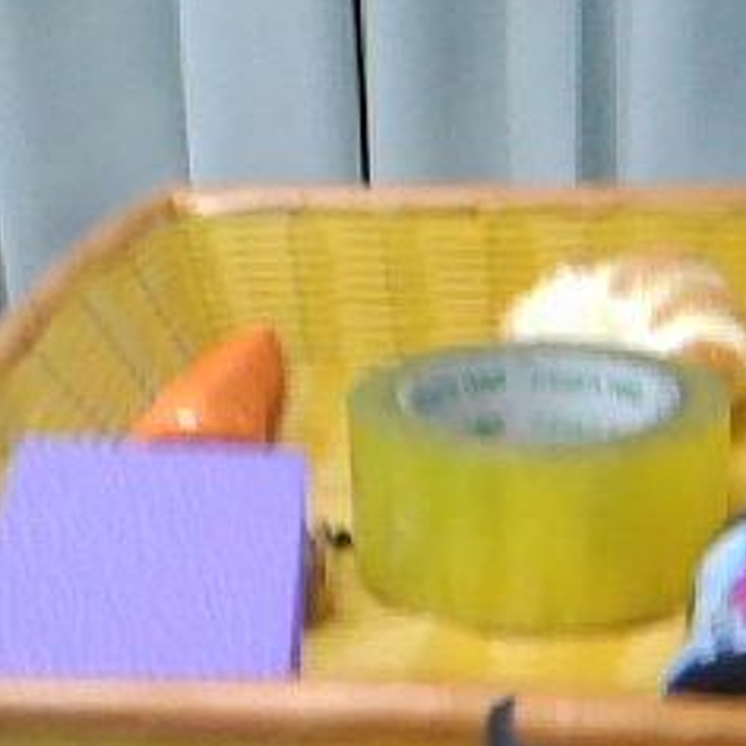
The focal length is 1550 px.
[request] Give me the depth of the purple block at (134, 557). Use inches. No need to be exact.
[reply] 12
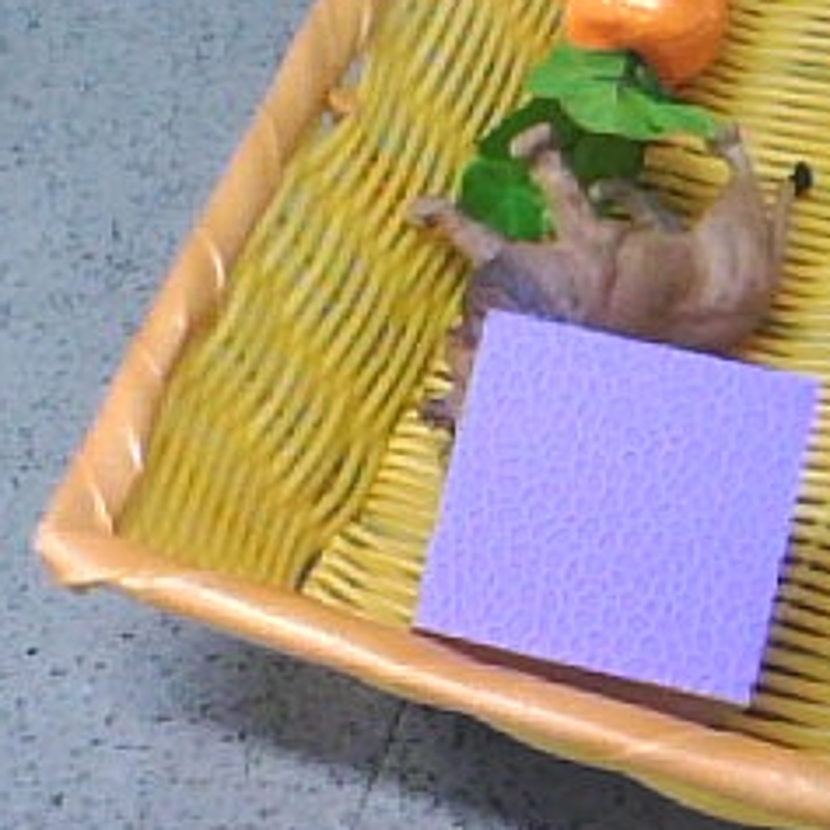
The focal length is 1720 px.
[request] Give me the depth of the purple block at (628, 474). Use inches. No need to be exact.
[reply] 12
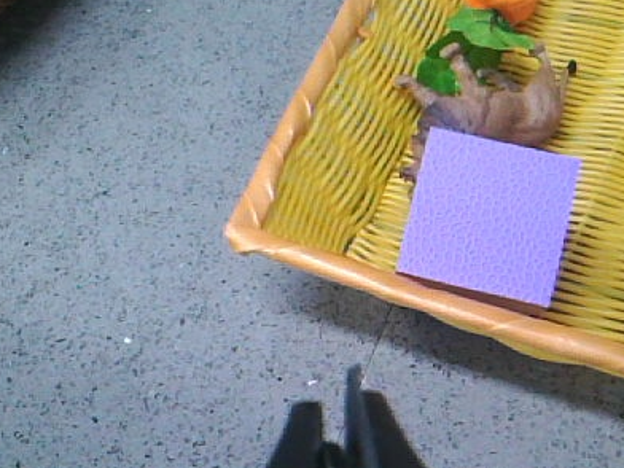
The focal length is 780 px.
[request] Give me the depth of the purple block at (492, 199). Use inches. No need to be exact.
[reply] 12
